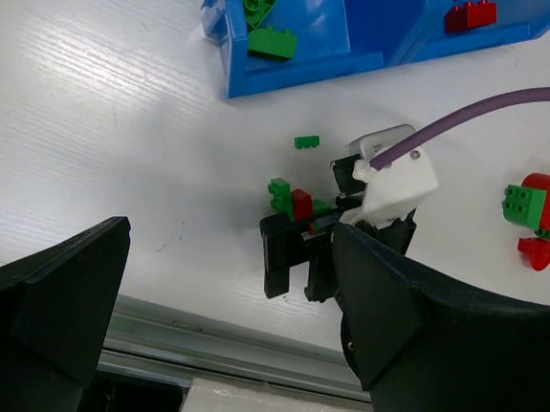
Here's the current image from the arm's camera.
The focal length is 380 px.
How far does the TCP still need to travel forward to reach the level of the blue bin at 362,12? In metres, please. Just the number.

0.251

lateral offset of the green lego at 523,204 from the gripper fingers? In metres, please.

right: 0.324

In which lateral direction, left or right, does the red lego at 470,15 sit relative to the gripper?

right

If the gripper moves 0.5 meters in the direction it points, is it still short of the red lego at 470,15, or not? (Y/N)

N

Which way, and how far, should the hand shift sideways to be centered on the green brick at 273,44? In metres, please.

right: 0.029

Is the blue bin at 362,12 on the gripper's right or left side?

right

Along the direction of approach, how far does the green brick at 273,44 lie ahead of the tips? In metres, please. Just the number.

0.213

